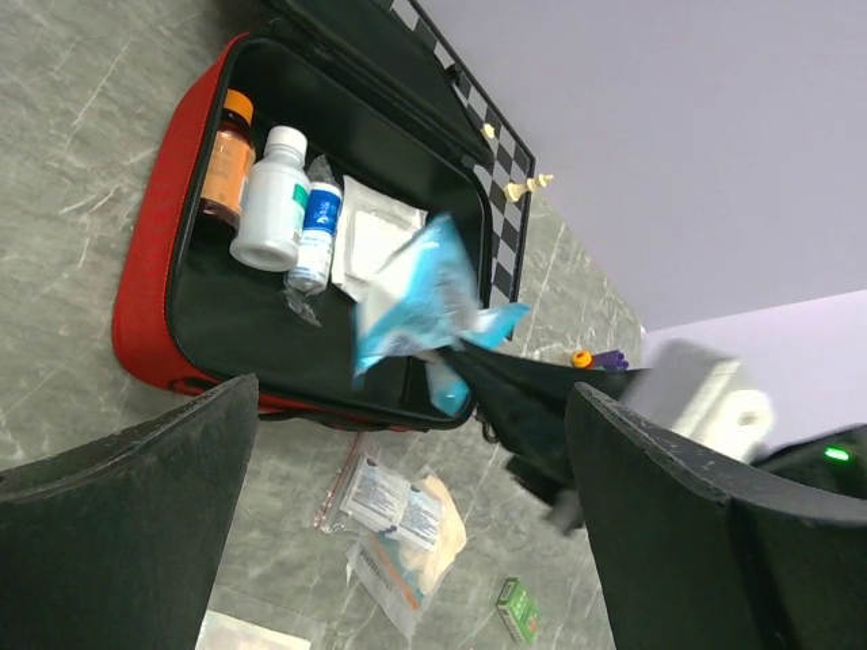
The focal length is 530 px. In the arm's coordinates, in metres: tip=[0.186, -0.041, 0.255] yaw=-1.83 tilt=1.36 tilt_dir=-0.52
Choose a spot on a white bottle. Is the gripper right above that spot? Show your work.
White bottle: pixel (266, 243)
Spot straight below the gripper: (86, 452)
Gap right in the picture ≈ 0.058 m
Gap up in the picture ≈ 0.139 m
Picture right, in the arm's axes = (cos(yaw), sin(yaw)) = (cos(-1.83), sin(-1.83)) = (-0.256, -0.967)
Picture up, in the arm's axes = (-sin(yaw), cos(yaw)) = (0.967, -0.256)
Move = gap right × picture right + gap up × picture up = 0.058 × (-0.256, -0.967) + 0.139 × (0.967, -0.256) = (0.120, -0.092) m
Target = tip + move = (0.186, -0.041) + (0.120, -0.092) = (0.306, -0.133) m
Distance to move = √(0.120² + (-0.092)²) = 0.151 m
Lined up (within 0.02 m)? 0.151 ≥ 0.02, so no
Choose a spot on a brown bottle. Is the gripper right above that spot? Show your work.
Brown bottle: pixel (233, 155)
Spot straight below the gripper: (86, 452)
Gap right in the picture ≈ 0.023 m
Gap up in the picture ≈ 0.185 m
Picture right, in the arm's axes = (cos(yaw), sin(yaw)) = (cos(-1.83), sin(-1.83)) = (-0.256, -0.967)
Picture up, in the arm's axes = (-sin(yaw), cos(yaw)) = (0.967, -0.256)
Move = gap right × picture right + gap up × picture up = 0.023 × (-0.256, -0.967) + 0.185 × (0.967, -0.256) = (0.173, -0.070) m
Target = tip + move = (0.186, -0.041) + (0.173, -0.070) = (0.359, -0.111) m
Distance to move = √(0.173² + (-0.070)²) = 0.187 m
Lined up (within 0.02 m)? 0.187 ≥ 0.02, so no
